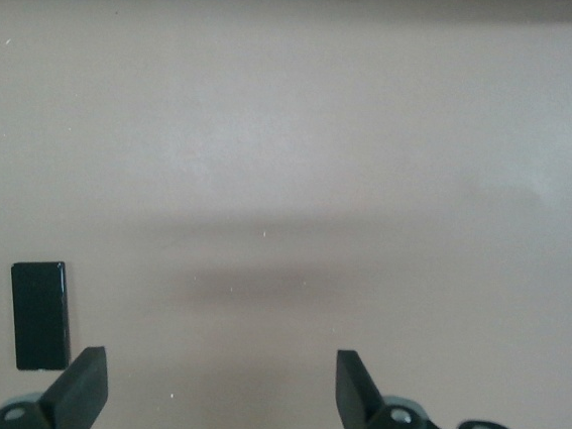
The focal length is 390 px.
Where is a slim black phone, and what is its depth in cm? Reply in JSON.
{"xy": [39, 293], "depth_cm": 54.9}
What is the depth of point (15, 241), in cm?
54.7
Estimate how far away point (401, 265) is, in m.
0.572
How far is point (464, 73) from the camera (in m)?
0.549
